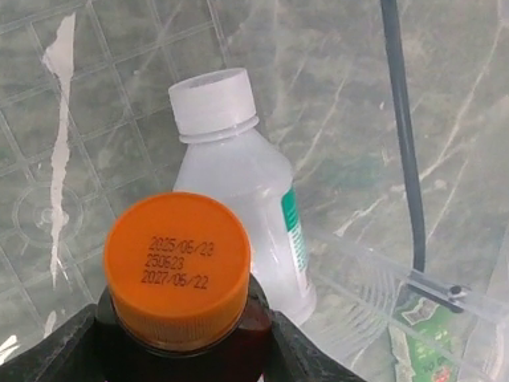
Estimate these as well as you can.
the orange cap at (176, 250) width across (millimetres): 28
depth reading for the orange cap at (176, 250) (millimetres): 104
the white bottle at (232, 166) depth (millimetres): 181
